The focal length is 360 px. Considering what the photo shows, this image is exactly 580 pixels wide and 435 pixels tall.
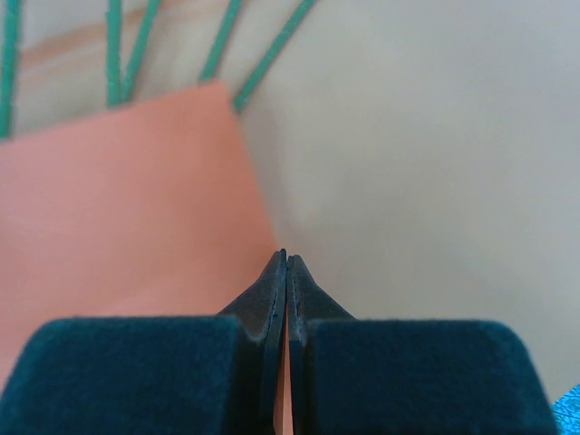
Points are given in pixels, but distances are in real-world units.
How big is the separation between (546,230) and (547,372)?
0.272ft

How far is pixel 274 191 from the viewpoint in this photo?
6.75 inches

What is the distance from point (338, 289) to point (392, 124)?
3.50 inches

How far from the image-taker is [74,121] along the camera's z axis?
0.141 m

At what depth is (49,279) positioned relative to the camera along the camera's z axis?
0.474ft

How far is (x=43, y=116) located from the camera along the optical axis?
5.92 inches

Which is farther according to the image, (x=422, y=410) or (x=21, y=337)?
(x=21, y=337)

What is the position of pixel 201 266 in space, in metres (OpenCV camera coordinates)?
(-0.040, 0.023, 0.159)

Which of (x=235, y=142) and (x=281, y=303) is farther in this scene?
(x=235, y=142)

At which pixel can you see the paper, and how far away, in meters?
[119,199], 0.149 meters

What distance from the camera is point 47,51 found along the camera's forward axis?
0.150 metres

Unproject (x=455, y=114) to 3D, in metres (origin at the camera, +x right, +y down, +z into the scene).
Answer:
(0.088, -0.055, 0.190)

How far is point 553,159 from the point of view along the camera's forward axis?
204 mm

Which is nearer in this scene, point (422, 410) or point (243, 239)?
point (422, 410)

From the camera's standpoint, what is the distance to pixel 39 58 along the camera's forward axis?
150mm

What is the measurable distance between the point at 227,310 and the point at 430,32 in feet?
0.585

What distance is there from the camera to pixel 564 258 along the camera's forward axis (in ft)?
0.680

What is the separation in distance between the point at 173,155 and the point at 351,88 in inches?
3.64
